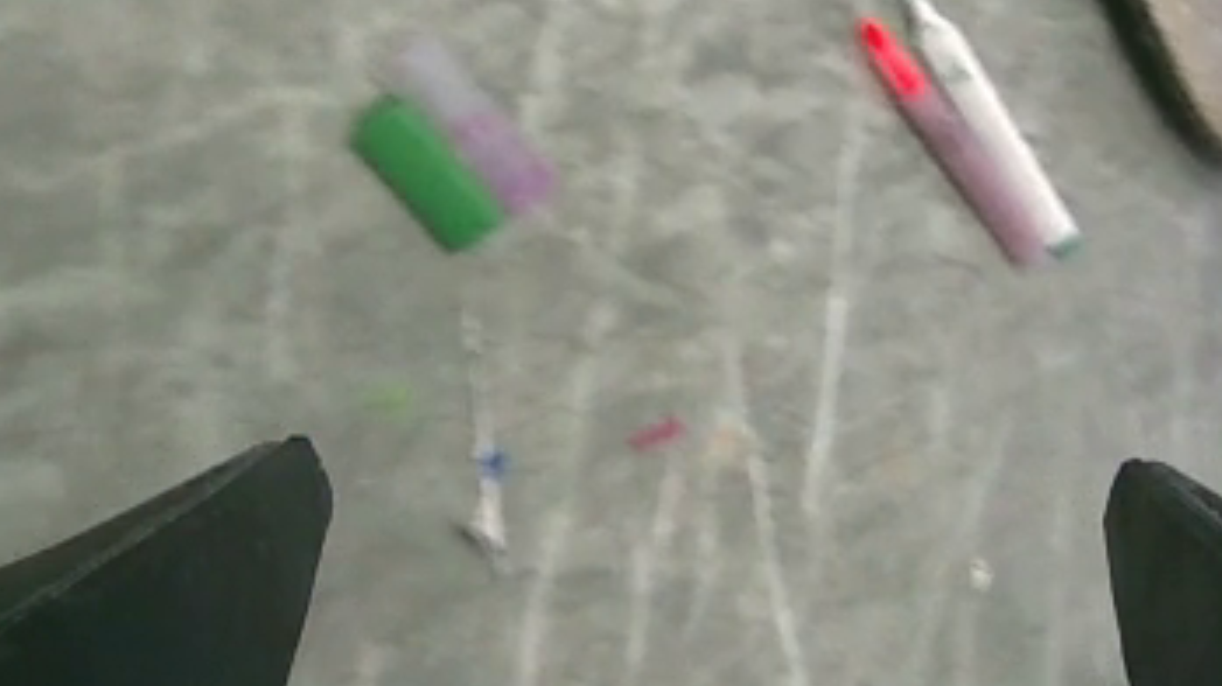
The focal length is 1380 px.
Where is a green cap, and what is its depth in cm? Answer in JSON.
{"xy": [393, 134], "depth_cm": 24.8}
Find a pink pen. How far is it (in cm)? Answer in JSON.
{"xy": [922, 103], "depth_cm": 39.0}
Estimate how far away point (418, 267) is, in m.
0.256
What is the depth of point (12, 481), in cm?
19.7
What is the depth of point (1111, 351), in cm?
48.1
